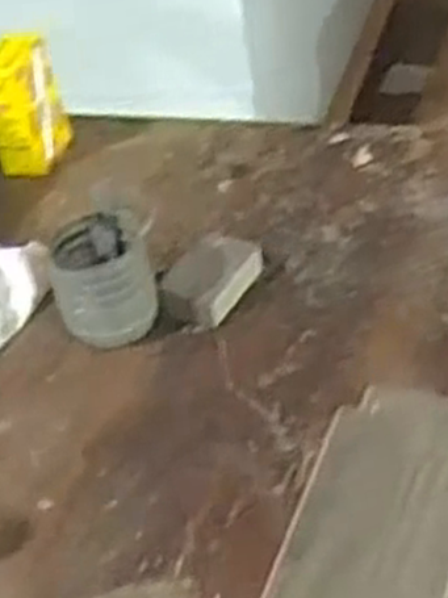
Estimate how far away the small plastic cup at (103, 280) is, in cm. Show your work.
Opposite edges: (103, 211), (103, 349)
Physical span ≈ 9.8 cm
Span in the image = 349 - 211 = 138 px
Focal length ≈ 1060 px
Distance = focal length × physical span / span in the image = 1060 × 9.8 / 138 = 75.3 cm
